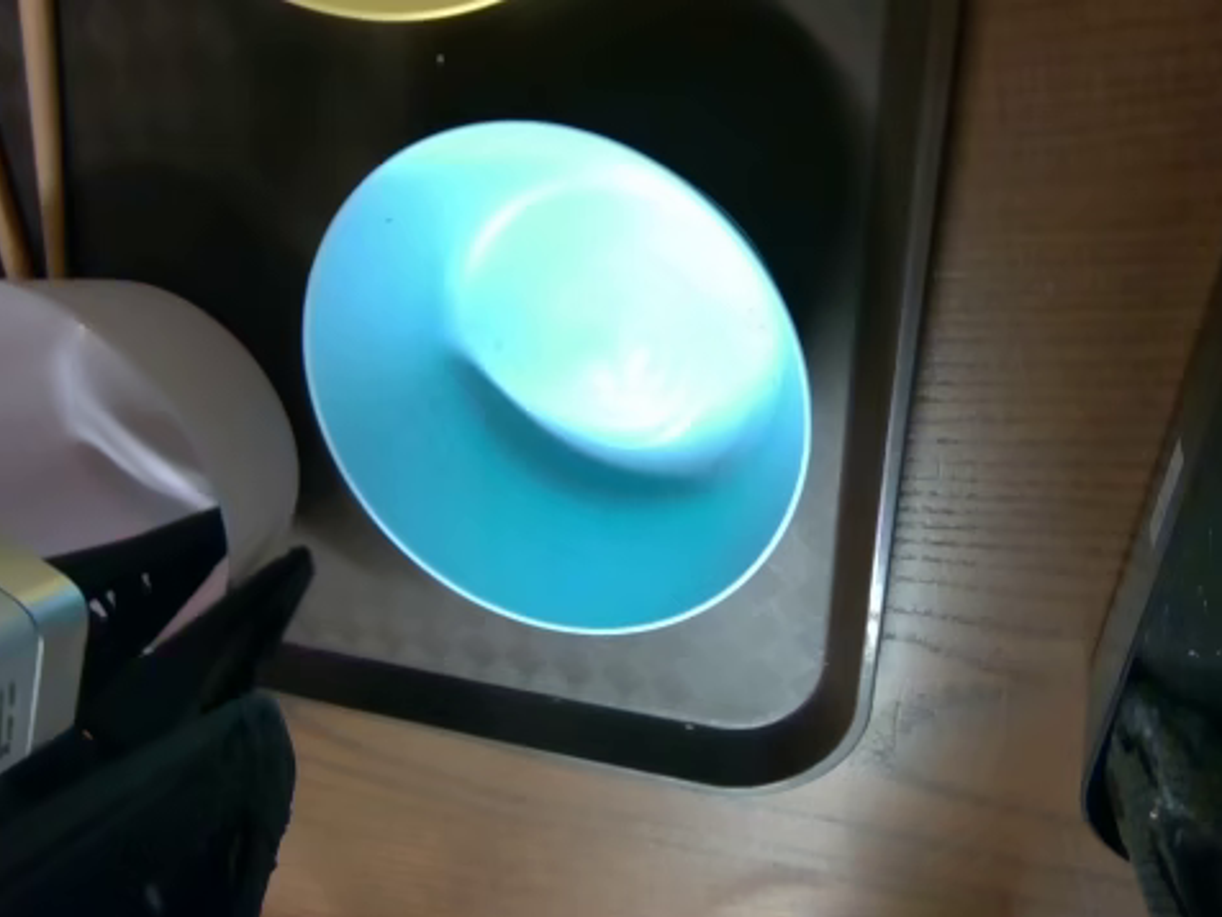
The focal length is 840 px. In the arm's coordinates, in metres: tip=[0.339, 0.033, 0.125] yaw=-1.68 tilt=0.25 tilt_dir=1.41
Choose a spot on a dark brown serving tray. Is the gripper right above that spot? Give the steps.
Dark brown serving tray: at (242, 101)
Where the gripper would land: (792, 453)
Gap right in the picture ≈ -0.157 m
Gap up in the picture ≈ 0.068 m
Picture right, in the arm's axes = (cos(yaw), sin(yaw)) = (cos(-1.68), sin(-1.68)) = (-0.109, -0.994)
Picture up, in the arm's axes = (-sin(yaw), cos(yaw)) = (0.994, -0.109)
Move = gap right × picture right + gap up × picture up = -0.157 × (-0.109, -0.994) + 0.068 × (0.994, -0.109) = (0.085, 0.149) m
Goal = tip + move = (0.339, 0.033) + (0.085, 0.149) = (0.424, 0.182) m
Length of the move = √(0.085² + 0.149²) = 0.172 m
Lined up (within 0.02 m)? 0.172 ≥ 0.02, so no
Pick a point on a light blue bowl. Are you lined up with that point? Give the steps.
Light blue bowl: at (596, 535)
Where the gripper would land: (792, 453)
Gap right in the picture ≈ -0.055 m
Gap up in the picture ≈ -0.041 m
Picture right, in the arm's axes = (cos(yaw), sin(yaw)) = (cos(-1.68), sin(-1.68)) = (-0.109, -0.994)
Picture up, in the arm's axes = (-sin(yaw), cos(yaw)) = (0.994, -0.109)
Move = gap right × picture right + gap up × picture up = -0.055 × (-0.109, -0.994) + (-0.041) × (0.994, -0.109) = (-0.035, 0.059) m
Goal = tip + move = (0.339, 0.033) + (-0.035, 0.059) = (0.304, 0.092) m
Length of the move = √((-0.035)² + 0.059²) = 0.069 m
Lined up (within 0.02 m)? 0.069 ≥ 0.02, so no
